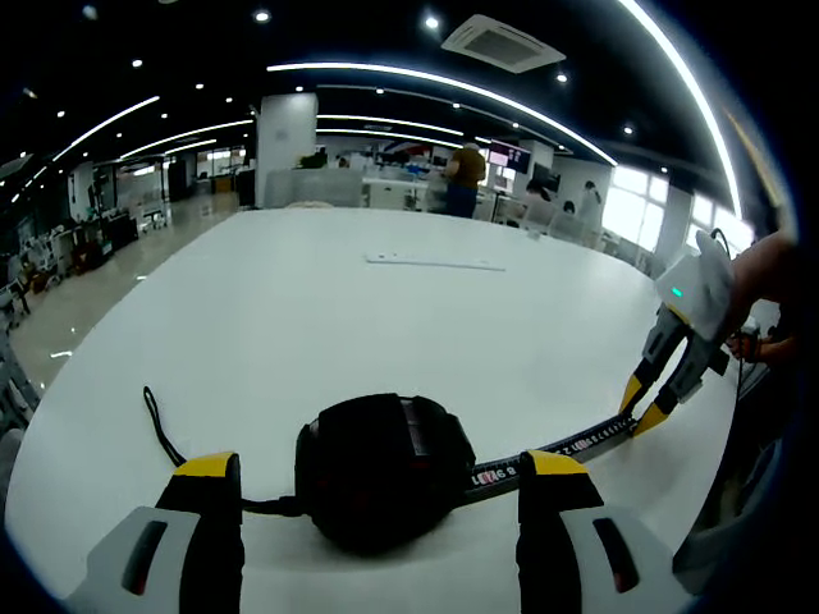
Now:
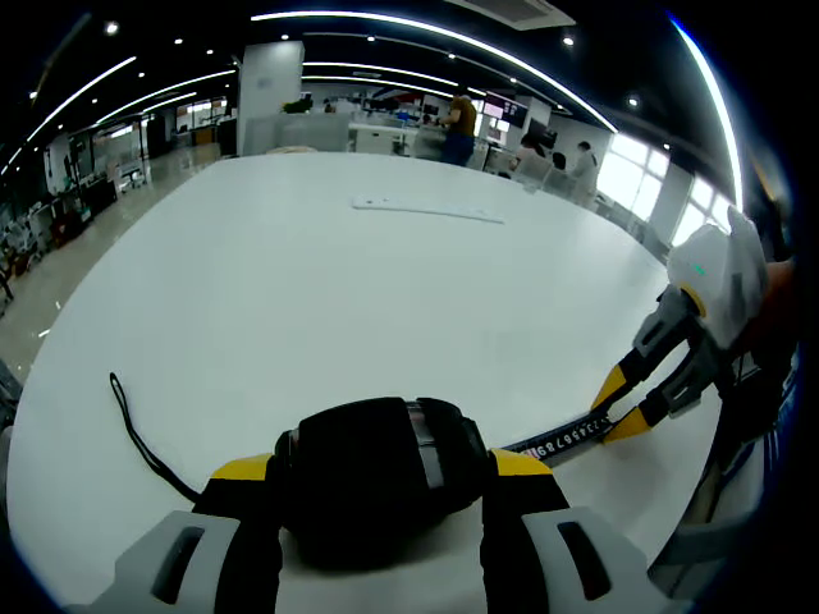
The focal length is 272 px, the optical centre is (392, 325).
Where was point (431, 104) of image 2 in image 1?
[440, 155]
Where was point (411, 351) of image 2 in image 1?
[421, 388]
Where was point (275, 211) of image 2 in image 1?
[296, 264]
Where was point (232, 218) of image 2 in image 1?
[255, 267]
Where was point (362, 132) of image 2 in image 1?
[375, 186]
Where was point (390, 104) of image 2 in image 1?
[401, 157]
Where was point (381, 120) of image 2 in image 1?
[393, 174]
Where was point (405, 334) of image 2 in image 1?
[415, 374]
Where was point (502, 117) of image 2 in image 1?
[507, 164]
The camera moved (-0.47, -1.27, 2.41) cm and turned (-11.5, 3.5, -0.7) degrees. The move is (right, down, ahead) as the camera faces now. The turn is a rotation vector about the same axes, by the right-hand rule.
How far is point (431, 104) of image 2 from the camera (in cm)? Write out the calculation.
In image 1: (440, 155)
Lens distortion: too large to triangulate
Estimated depth ≈ 416.5 cm
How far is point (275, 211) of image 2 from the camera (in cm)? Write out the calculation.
In image 1: (296, 264)
Lens distortion: too large to triangulate
Estimated depth ≈ 36.7 cm
